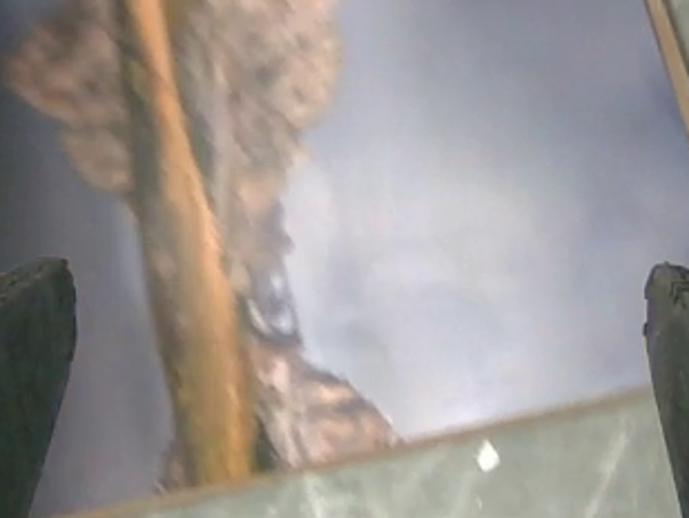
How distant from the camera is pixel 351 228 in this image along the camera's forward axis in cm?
43.5

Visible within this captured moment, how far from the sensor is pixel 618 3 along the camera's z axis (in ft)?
1.259

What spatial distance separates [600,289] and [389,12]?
0.153 m

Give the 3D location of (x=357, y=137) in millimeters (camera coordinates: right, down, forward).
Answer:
(6, -55, 433)

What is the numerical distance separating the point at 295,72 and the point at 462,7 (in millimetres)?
85

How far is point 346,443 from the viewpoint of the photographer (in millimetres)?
434

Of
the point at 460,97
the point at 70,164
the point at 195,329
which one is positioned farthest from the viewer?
the point at 70,164

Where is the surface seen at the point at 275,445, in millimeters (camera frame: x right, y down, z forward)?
(-31, 83, 451)

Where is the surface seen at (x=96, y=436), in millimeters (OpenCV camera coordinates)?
(-122, 87, 499)

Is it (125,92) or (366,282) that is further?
(125,92)

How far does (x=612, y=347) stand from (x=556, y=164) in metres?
0.077

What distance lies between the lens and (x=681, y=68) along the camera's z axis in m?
0.373

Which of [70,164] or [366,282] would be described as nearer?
[366,282]

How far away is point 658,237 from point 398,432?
0.453 ft

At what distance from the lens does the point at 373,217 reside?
431mm

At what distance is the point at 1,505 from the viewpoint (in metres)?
0.128

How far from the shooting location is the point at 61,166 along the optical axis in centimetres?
51.0

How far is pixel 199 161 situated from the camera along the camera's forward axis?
471mm

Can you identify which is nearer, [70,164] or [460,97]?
[460,97]

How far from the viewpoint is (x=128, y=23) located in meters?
0.491

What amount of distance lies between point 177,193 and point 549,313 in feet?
0.628

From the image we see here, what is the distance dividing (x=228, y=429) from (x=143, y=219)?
0.111m

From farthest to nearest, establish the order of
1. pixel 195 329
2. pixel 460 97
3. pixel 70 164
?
pixel 70 164
pixel 195 329
pixel 460 97
